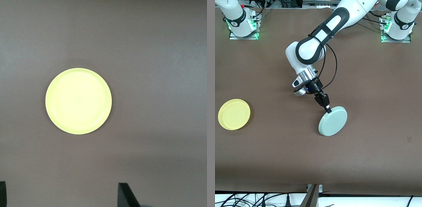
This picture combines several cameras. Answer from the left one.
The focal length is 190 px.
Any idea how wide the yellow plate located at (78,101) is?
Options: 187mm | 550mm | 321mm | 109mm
187mm
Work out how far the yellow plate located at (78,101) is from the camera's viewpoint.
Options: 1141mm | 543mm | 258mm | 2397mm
543mm
